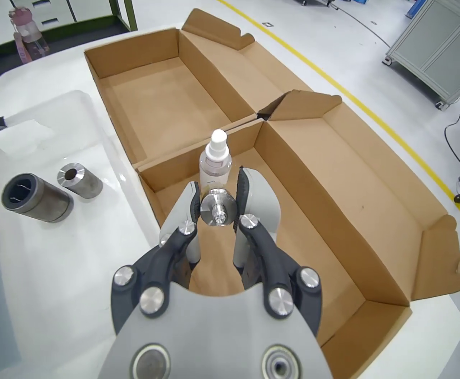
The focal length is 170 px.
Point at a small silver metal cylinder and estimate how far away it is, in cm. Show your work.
Pixel: (76, 178)
Opposite edges: (74, 192), (86, 169)
Apparent size = √((86 − 74)² + (192 − 169)²) = 26 px
Real size ≈ 3.8 cm
Depth = focal length × real size / apparent size = 170 × 3.8 / 26 = 24.8 cm
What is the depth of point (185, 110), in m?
0.36
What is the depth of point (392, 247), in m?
0.23
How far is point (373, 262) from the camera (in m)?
0.21
